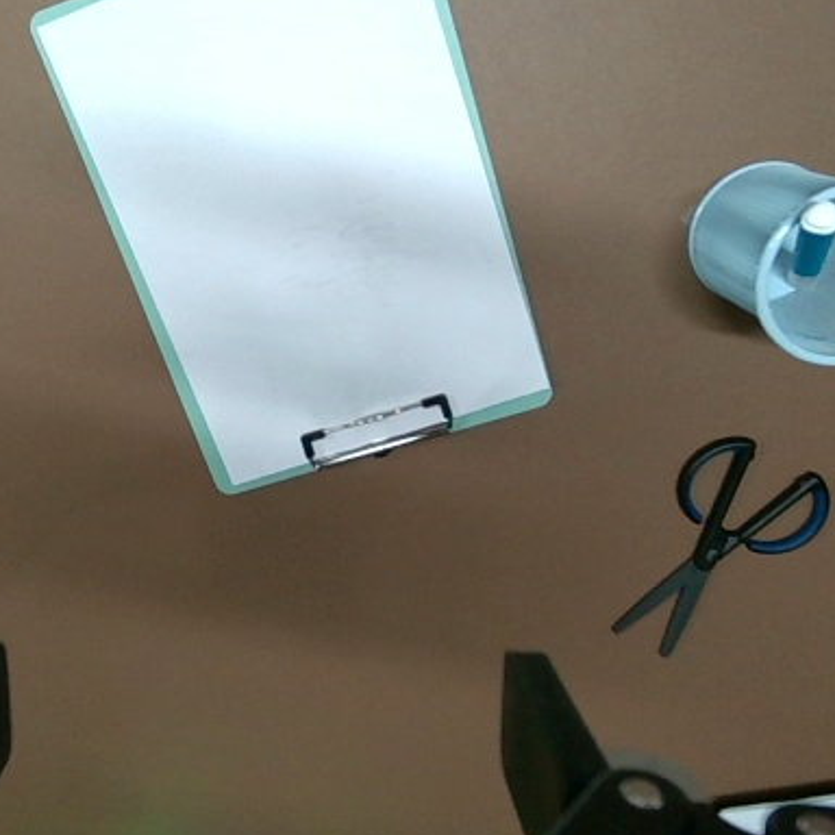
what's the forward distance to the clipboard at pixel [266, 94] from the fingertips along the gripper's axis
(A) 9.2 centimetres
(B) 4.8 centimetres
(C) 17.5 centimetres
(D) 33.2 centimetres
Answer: D
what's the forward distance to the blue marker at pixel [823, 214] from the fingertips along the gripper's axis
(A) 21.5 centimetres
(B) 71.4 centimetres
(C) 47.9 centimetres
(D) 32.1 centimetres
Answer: A
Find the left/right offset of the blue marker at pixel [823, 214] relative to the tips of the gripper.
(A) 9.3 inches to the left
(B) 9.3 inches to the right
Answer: B
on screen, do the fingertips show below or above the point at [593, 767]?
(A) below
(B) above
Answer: B
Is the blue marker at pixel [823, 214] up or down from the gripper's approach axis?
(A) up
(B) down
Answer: A
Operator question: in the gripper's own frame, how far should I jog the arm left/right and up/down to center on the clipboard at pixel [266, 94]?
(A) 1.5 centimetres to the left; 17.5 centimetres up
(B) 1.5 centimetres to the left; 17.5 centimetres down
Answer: A
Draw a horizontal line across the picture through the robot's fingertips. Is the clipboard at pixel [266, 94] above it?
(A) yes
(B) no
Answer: A
